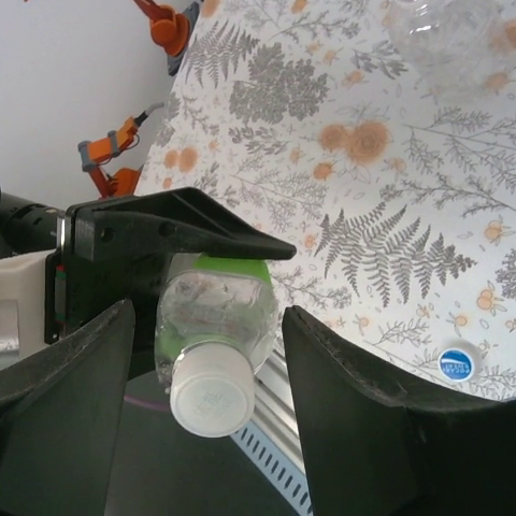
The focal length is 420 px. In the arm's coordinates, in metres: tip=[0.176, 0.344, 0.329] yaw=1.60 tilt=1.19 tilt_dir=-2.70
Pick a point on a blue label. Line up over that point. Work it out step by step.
Blue label: pixel (457, 366)
Going straight down, the gripper lands at: (462, 317)
Offset right in the image ~ -0.007 m
Offset up in the image ~ -0.043 m
Image right, in the arm's axes = (cos(yaw), sin(yaw)) = (cos(1.60), sin(1.60)) = (-0.029, 1.000)
Image up, in the arm's axes = (-sin(yaw), cos(yaw)) = (-1.000, -0.029)
Move = offset right * image right + offset up * image up = -0.007 * (-0.029, 1.000) + (-0.043) * (-1.000, -0.029) = (0.043, -0.006) m
Goal = tip + move = (0.176, 0.344) + (0.043, -0.006) = (0.219, 0.338) m
Distance to move = sqrt(0.043**2 + (-0.006)**2) = 0.043 m
Already lined up (within 0.02 m)? 0.043 >= 0.02, so no
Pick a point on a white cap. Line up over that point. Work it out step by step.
White cap: pixel (213, 382)
Going straight down, the gripper lands at: (462, 317)
Offset right in the image ~ -0.004 m
Offset up in the image ~ -0.026 m
Image right, in the arm's axes = (cos(yaw), sin(yaw)) = (cos(1.60), sin(1.60)) = (-0.029, 1.000)
Image up, in the arm's axes = (-sin(yaw), cos(yaw)) = (-1.000, -0.029)
Move = offset right * image right + offset up * image up = -0.004 * (-0.029, 1.000) + (-0.026) * (-1.000, -0.029) = (0.026, -0.003) m
Goal = tip + move = (0.176, 0.344) + (0.026, -0.003) = (0.202, 0.341) m
Distance to move = sqrt(0.026**2 + (-0.003)**2) = 0.026 m
Already lined up (within 0.02 m)? 0.026 >= 0.02, so no
